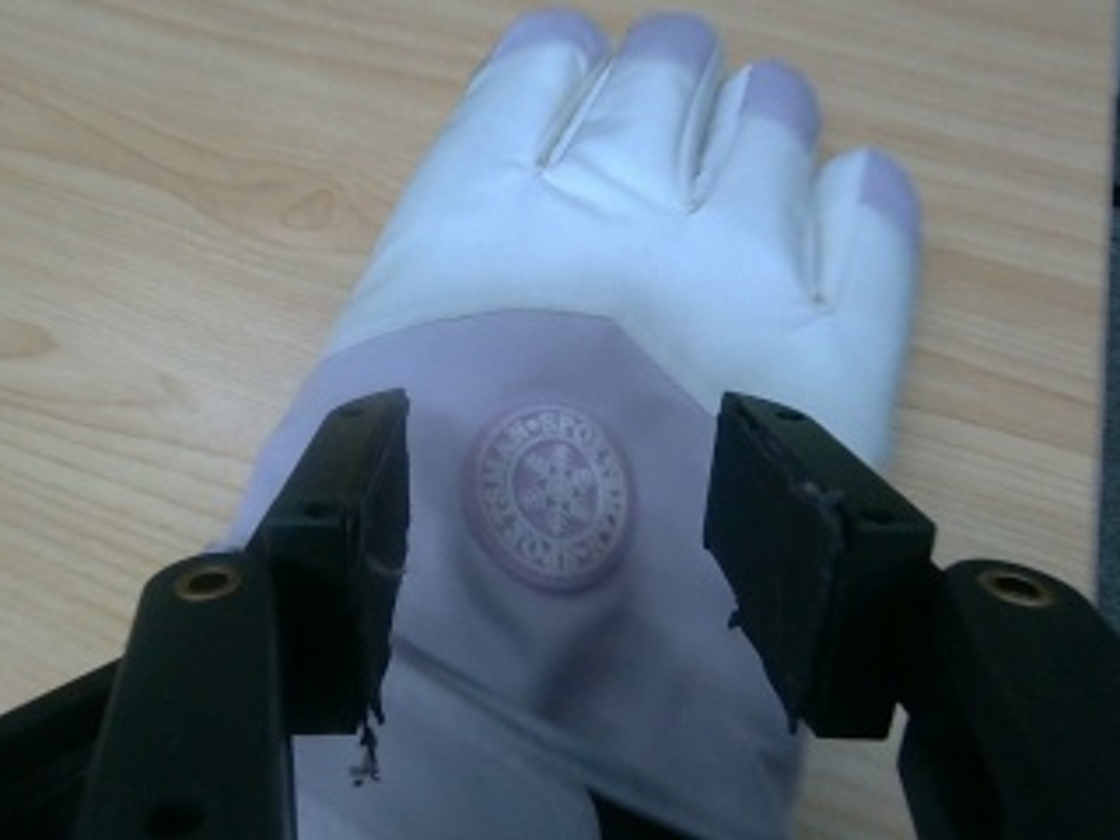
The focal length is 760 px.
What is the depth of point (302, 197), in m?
0.196
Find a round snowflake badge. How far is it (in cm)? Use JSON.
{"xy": [544, 470], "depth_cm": 10.2}
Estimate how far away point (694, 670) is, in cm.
9.7
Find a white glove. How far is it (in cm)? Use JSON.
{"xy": [628, 271], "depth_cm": 12.3}
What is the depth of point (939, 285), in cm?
17.8
